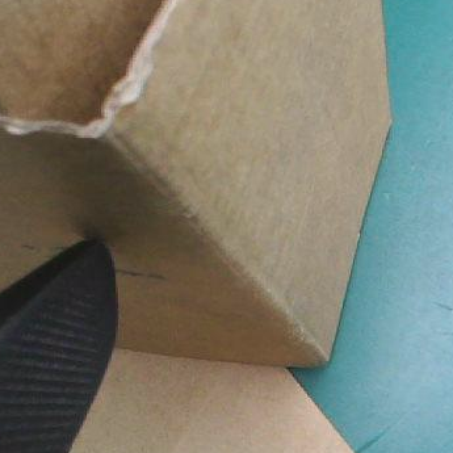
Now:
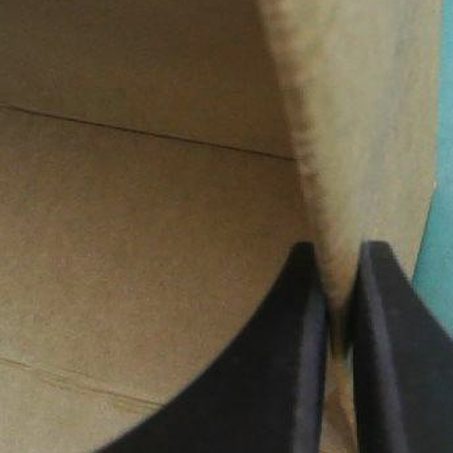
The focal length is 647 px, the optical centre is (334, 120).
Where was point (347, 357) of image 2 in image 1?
on the gripper
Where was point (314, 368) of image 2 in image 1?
on the gripper
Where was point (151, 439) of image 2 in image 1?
on the gripper
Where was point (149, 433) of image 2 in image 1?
on the gripper
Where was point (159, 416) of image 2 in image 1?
on the gripper
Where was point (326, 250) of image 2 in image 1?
on the gripper
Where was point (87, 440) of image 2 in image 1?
hidden
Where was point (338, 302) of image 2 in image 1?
on the gripper
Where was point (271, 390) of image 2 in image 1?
on the gripper
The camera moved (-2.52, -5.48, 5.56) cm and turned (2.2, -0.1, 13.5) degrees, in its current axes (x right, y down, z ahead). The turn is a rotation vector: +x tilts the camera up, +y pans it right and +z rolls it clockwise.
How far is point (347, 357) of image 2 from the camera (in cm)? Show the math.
Same point in image 1: it moves with the camera, so can't triangulate
Estimated depth ~ 11.4 cm
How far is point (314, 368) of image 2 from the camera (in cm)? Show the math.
Same point in image 1: it moves with the camera, so can't triangulate
Estimated depth ~ 8.2 cm
